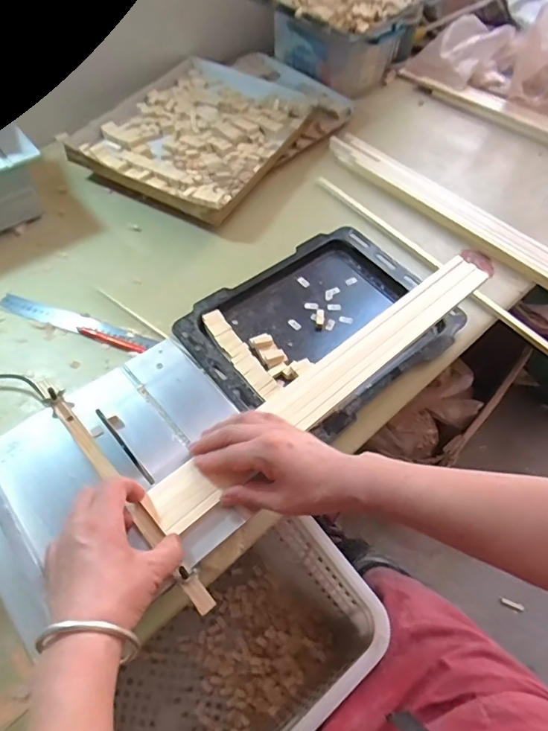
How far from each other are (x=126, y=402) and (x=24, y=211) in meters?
0.442

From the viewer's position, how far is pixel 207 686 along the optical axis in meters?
0.776

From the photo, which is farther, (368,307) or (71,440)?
(368,307)

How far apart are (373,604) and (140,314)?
498mm

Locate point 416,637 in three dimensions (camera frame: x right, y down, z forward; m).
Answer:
(0.169, 0.323, 0.568)

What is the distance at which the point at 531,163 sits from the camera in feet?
3.115

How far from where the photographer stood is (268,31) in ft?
3.414

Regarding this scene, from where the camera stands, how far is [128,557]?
364mm

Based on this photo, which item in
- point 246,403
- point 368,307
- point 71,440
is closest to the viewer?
point 71,440

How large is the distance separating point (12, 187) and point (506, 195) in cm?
83.8

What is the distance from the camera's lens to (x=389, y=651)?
0.567 metres

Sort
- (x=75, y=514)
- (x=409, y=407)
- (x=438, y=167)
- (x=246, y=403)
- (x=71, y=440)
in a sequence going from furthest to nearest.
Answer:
(x=409, y=407) > (x=438, y=167) > (x=246, y=403) > (x=71, y=440) > (x=75, y=514)

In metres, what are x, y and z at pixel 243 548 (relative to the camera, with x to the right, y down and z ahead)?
(-0.034, 0.203, 0.528)

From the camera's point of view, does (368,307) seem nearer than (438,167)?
Yes

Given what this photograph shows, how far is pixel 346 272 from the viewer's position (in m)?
0.768

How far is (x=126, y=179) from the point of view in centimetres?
78.5

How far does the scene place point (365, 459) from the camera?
1.380ft

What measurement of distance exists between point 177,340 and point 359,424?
270 millimetres

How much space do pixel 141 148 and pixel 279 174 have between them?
258mm

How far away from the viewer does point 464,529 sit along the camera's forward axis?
36.7 cm

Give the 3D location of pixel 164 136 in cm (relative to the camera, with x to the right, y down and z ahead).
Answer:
(-20.0, -42.0, 87.8)

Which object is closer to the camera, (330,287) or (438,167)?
(330,287)

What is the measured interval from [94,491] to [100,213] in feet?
1.837
